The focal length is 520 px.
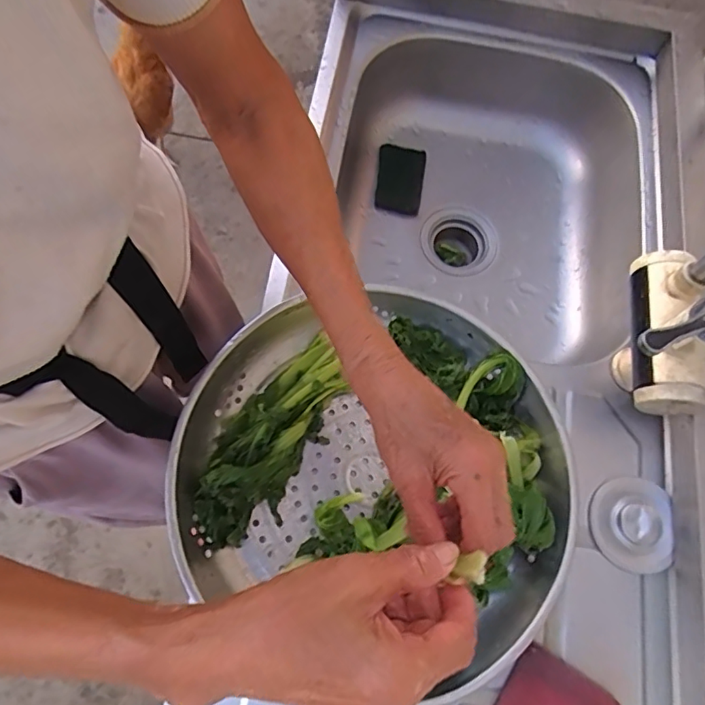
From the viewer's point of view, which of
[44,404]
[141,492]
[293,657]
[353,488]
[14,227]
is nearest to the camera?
[293,657]

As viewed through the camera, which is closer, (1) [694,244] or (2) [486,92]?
(1) [694,244]

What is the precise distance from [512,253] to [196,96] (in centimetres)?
53.9

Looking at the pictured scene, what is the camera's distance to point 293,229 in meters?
0.328

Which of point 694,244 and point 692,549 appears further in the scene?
point 694,244

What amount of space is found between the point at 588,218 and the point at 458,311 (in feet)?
1.156

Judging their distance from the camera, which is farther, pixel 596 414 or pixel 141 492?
pixel 141 492

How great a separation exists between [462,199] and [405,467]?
1.949 feet

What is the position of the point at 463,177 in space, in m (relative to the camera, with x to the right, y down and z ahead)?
(0.167, -0.263, 0.790)

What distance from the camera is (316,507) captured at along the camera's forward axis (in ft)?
1.552

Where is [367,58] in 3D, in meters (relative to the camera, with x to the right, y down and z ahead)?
(0.019, -0.374, 0.667)

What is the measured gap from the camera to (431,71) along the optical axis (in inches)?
29.00

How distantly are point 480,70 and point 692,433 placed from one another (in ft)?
1.792

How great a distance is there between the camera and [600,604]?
473mm

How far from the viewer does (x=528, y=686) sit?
43.9 centimetres

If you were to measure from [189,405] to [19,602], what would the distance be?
0.231 meters

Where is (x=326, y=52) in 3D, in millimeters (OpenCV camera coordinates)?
(-31, -363, 635)

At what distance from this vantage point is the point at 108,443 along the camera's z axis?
458 mm

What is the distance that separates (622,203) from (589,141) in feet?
0.407

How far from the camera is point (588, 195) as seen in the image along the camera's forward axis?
73.2 cm

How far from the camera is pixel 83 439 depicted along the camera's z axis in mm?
436

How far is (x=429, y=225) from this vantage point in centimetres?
75.9

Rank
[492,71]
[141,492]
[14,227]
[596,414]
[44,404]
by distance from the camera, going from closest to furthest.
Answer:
[14,227] < [44,404] < [596,414] < [141,492] < [492,71]
